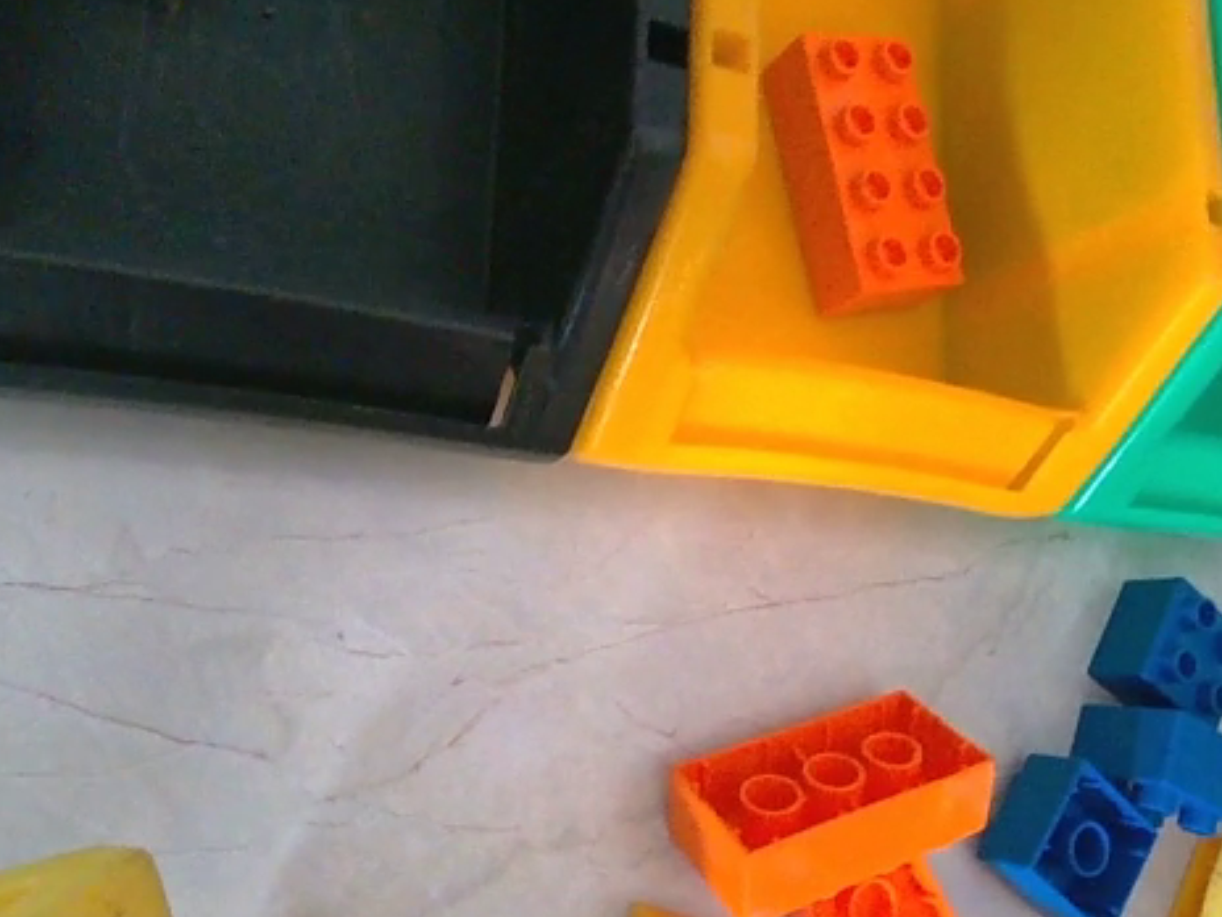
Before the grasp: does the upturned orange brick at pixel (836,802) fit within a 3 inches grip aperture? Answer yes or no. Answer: yes
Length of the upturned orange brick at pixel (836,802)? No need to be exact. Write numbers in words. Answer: three inches
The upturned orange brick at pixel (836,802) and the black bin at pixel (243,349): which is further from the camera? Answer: the upturned orange brick
